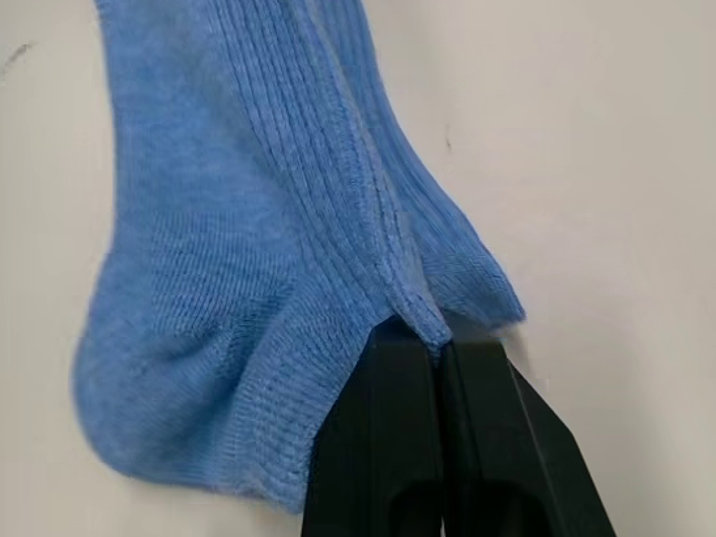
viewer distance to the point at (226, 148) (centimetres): 12
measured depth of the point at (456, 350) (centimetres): 8
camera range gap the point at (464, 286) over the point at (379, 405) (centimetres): 4
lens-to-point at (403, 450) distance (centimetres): 6
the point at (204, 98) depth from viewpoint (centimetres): 13
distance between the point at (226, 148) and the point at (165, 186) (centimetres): 2
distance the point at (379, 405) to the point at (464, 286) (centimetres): 4
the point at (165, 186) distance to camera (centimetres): 12
